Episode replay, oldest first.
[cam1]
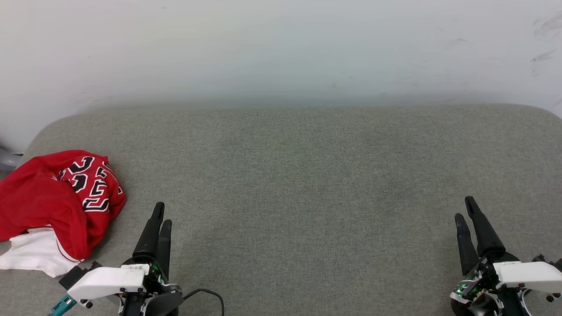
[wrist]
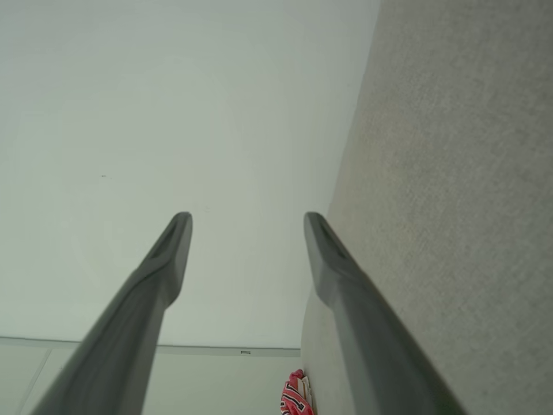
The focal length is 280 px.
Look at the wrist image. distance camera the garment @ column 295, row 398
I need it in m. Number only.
0.523
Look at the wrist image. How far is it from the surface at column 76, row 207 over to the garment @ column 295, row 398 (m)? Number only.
0.681
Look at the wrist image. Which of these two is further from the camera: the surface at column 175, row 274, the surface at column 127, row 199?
surface at column 127, row 199
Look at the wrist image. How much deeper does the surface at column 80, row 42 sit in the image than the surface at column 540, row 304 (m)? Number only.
0.326
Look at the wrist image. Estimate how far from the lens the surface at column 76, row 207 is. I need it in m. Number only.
0.683
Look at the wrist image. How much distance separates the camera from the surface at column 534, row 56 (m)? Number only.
0.142
